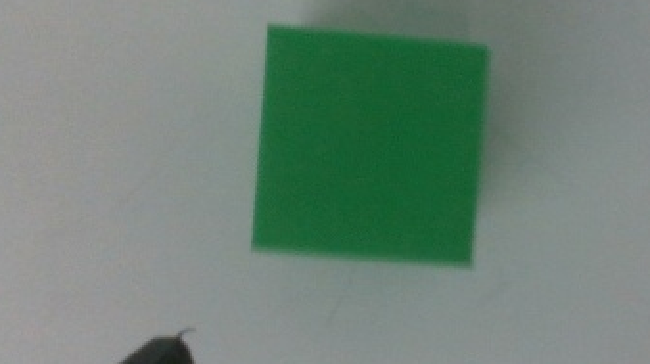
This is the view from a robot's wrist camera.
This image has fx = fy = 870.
The green cube seen at (369,144) is roughly 4.9cm across.
